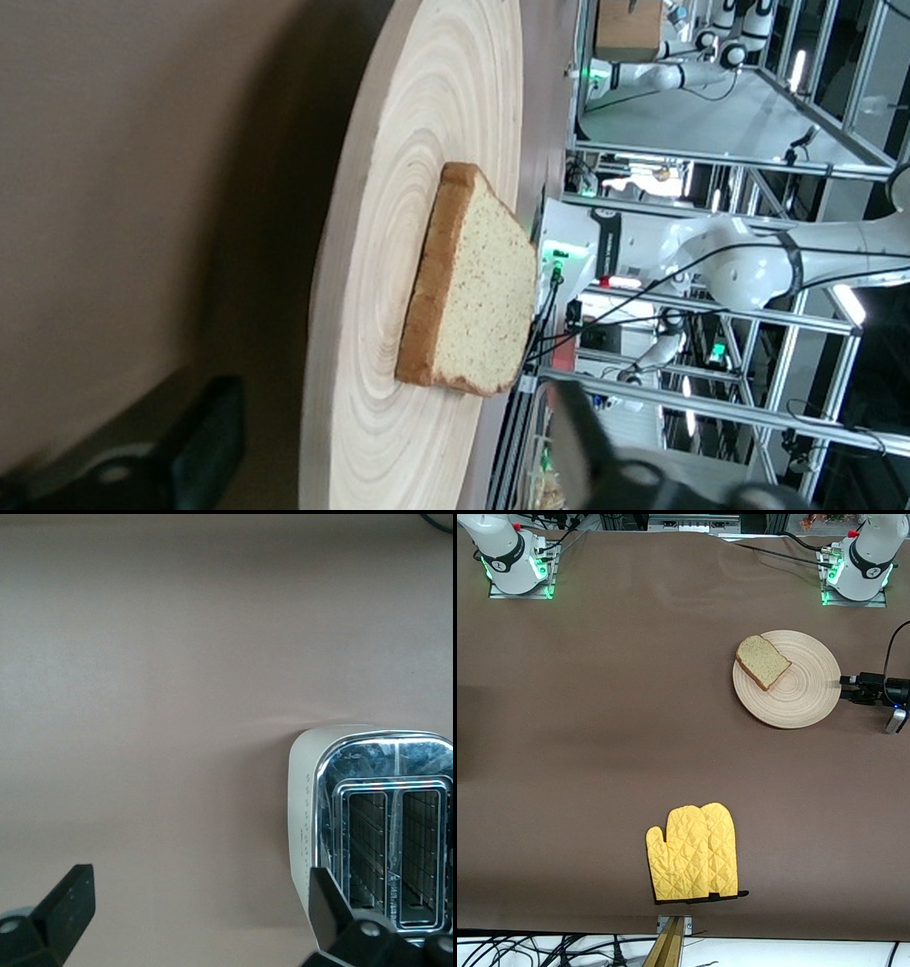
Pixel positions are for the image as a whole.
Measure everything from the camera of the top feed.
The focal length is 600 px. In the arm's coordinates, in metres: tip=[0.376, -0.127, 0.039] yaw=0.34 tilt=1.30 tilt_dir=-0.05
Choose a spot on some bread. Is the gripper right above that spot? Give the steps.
Bread: at (470, 289)
Where the gripper would land: (243, 362)
Offset right in the picture ≈ 0.140 m
Offset up in the picture ≈ -0.071 m (measured parallel to the ground, though from here the point appears above the landing spot)
Picture right, in the arm's axes = (cos(yaw), sin(yaw)) = (cos(0.34), sin(0.34)) = (0.943, 0.333)
Picture up, in the arm's axes = (-sin(yaw), cos(yaw)) = (-0.333, 0.943)
Move = offset right * picture right + offset up * picture up = 0.140 * (0.943, 0.333) + (-0.071) * (-0.333, 0.943) = (0.156, -0.020) m
New position = tip + move = (0.376, -0.127) + (0.156, -0.020) = (0.532, -0.147) m
Length of the move = sqrt(0.156^2 + (-0.020)^2) = 0.157 m
Lined up (within 0.02 m)? 0.157 >= 0.02, so no
